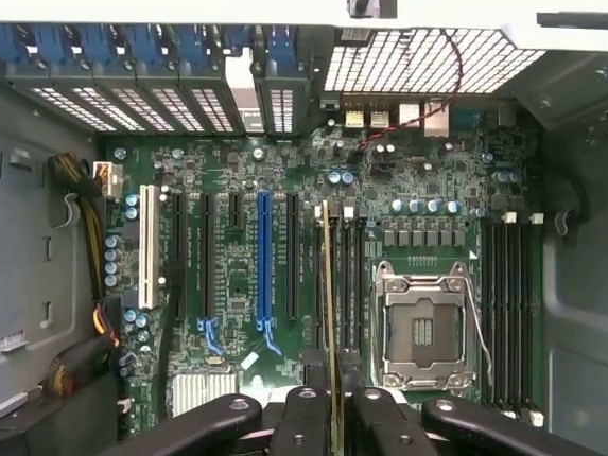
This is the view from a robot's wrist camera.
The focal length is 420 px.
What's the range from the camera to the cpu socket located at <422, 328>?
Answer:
Approximately 30.8 cm.
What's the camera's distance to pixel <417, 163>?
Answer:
The camera is 31.3 cm from pixel <417, 163>.
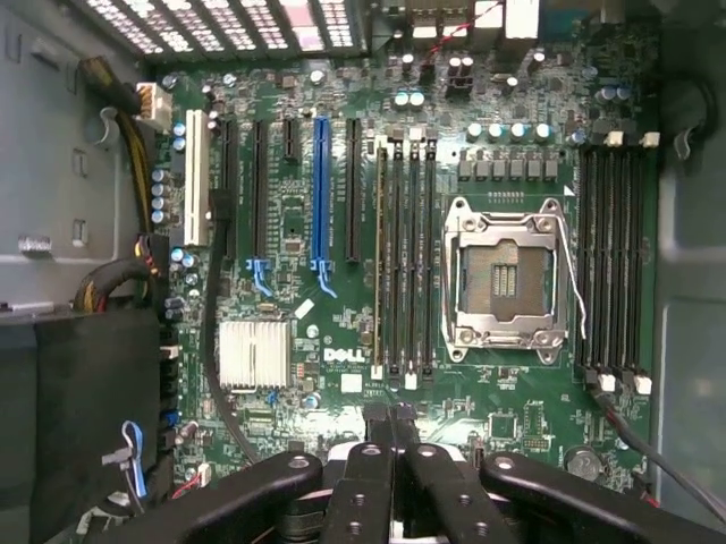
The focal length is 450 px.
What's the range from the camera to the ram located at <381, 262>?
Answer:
Approximately 28.4 cm.
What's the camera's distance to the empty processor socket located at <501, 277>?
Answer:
The camera is 28.0 cm from the empty processor socket located at <501, 277>.
